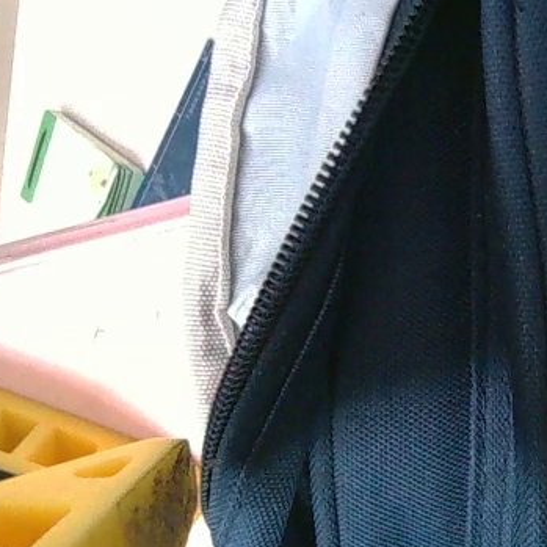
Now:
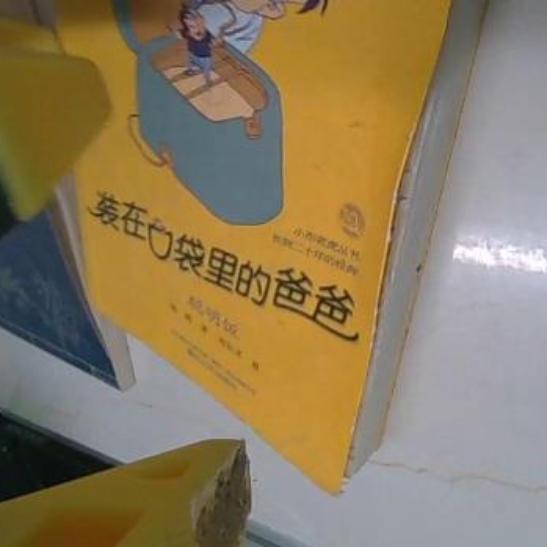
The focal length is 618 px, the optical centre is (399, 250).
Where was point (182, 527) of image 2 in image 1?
on the gripper
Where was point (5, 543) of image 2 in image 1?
on the gripper
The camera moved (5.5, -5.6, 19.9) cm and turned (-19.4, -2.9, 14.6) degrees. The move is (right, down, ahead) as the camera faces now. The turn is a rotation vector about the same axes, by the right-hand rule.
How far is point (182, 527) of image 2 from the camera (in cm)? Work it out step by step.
Match in image 1: it moves with the camera, so can't triangulate
Estimated depth ≈ 6.9 cm
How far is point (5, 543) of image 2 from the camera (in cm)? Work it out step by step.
Match in image 1: it moves with the camera, so can't triangulate
Estimated depth ≈ 6.2 cm
